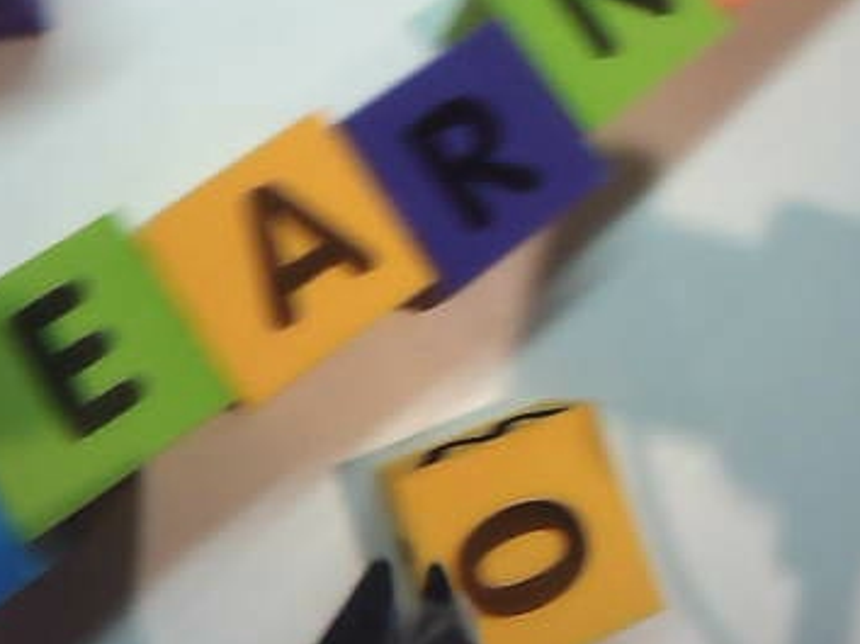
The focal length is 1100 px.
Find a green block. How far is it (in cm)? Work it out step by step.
Position in the image: (66, 370)
Opposite edges: (4, 276), (131, 472)
Size in the image = √((131 - 4)² + (472 - 276)²) = 234 px
Actual size ≈ 4.9 cm
Distance from the camera = focal length × actual size / size in the image = 1100 × 4.9 / 234 = 23.0 cm
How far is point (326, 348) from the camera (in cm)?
23.7
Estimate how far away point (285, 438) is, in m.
0.294
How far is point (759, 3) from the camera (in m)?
0.346
